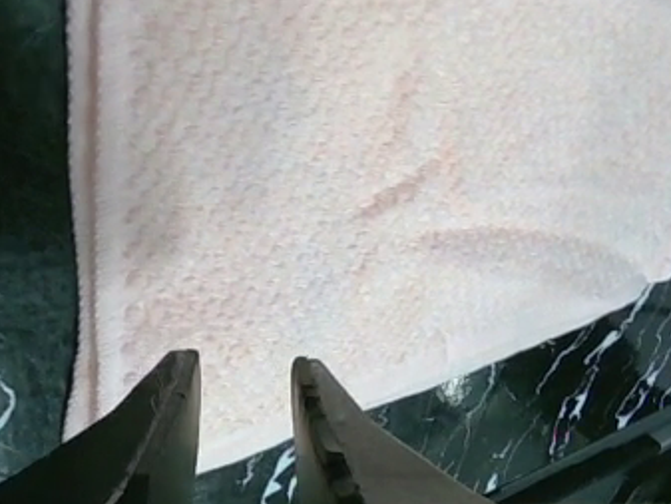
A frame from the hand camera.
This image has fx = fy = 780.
| deeper of pixel <225, 273> and pixel <546, 471> | Pixel <546, 471>. |
| relative depth pixel <530, 194> wrt pixel <367, 483> | 17.0 centimeters. |
| which farther pixel <373, 461> or pixel <287, 487> | Pixel <287, 487>. |
| pixel <596, 267> depth estimate | 30.2 centimeters. |
